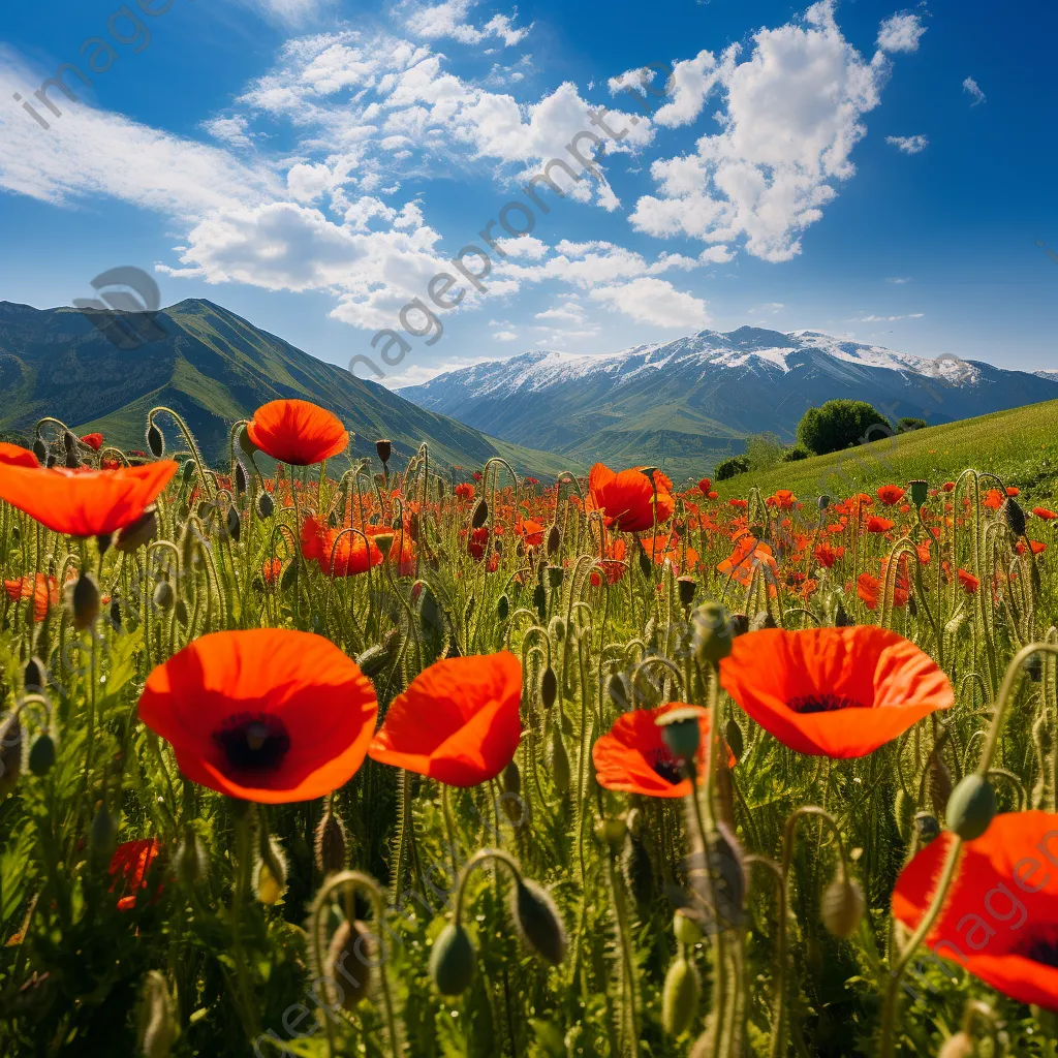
Looking at the picture, what's the actual width of the poppy bud near [538, 921]?
Roughly 11 mm.
Looking at the picture, what's the actual width of the orange poppy flower near [262, 713]?
Looks like 77 mm.
Does the width of the dark poppy center near [253, 742] exceed 39 mm? Return a boolean.
false
The seed pod near [350, 964] — real length?
About 24 mm.
Tell which is farther away: the orange poppy flower near [262, 713] or the poppy bud near [538, 921].
That would be the orange poppy flower.
